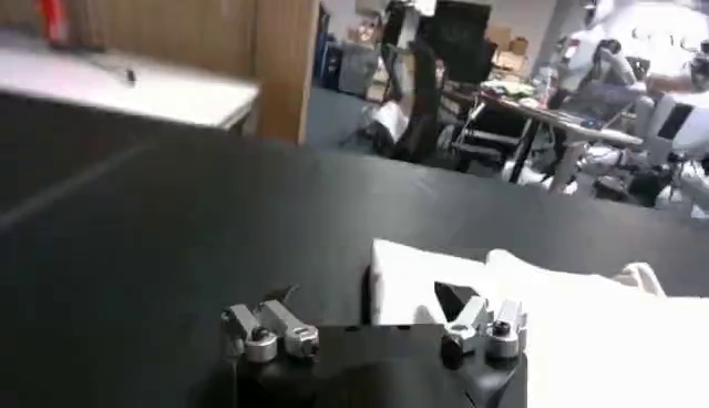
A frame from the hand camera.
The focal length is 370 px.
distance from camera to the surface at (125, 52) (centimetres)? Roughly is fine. 121cm
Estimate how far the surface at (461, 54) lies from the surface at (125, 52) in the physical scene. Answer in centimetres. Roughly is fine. 180cm
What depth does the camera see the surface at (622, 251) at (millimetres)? 442mm
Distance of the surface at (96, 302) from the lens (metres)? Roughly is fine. 0.22m
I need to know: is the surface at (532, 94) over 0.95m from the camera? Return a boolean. true
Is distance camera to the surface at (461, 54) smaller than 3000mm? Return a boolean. true
